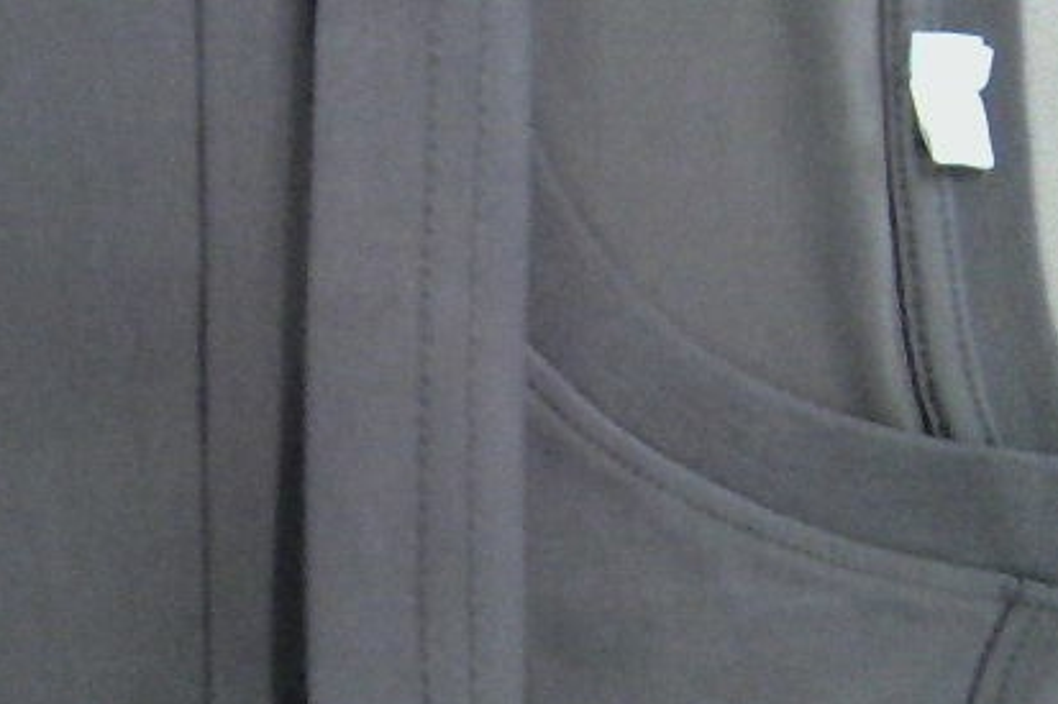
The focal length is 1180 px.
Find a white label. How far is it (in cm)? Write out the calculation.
Pixel: (949, 62)
Edges: (951, 34), (951, 165)
Span in the image = 165 - 34 = 131 px
True span: about 1.9 cm
Depth = focal length * true span / span in the image = 1180 * 1.9 / 131 = 17.1 cm
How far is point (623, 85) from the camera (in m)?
0.160
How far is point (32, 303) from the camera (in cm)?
14.4
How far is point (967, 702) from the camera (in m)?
0.169
